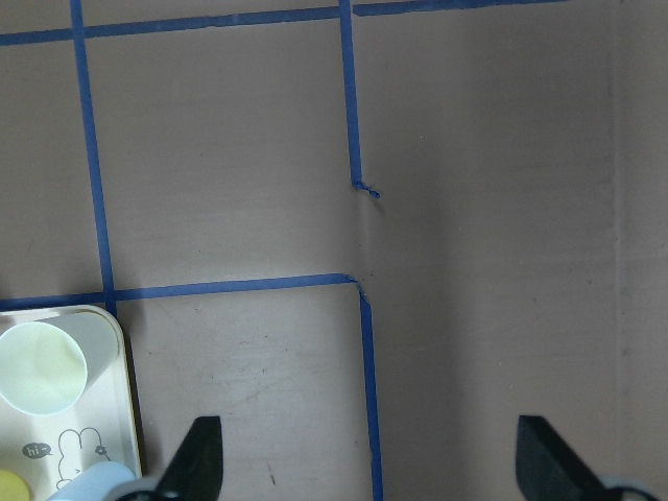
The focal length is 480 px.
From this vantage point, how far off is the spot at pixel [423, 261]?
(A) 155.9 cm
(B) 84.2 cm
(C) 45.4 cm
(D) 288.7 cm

C

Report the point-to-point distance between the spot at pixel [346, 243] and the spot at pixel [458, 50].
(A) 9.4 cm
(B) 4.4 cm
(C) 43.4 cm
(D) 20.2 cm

D

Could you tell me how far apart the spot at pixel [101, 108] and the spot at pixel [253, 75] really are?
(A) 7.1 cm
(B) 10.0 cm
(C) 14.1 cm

C

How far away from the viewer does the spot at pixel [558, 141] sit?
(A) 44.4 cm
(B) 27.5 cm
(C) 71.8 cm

A

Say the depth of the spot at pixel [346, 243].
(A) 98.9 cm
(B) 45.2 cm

B

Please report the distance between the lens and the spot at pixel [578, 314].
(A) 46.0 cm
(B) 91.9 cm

A

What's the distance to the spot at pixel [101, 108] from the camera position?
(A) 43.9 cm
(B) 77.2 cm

A

